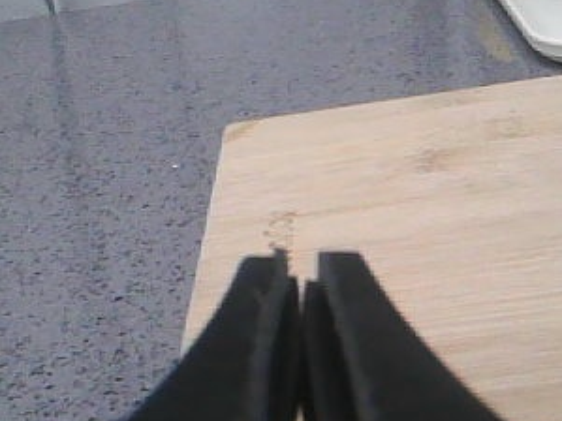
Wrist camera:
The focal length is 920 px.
the spot at (437,307) camera range:
25 cm
the spot at (0,280) camera range:
33 cm
viewer distance to the spot at (542,49):
42 cm
the spot at (87,207) depth from viewpoint:
38 cm
depth reading for the spot at (38,344):
29 cm
the spot at (215,2) camera depth:
63 cm
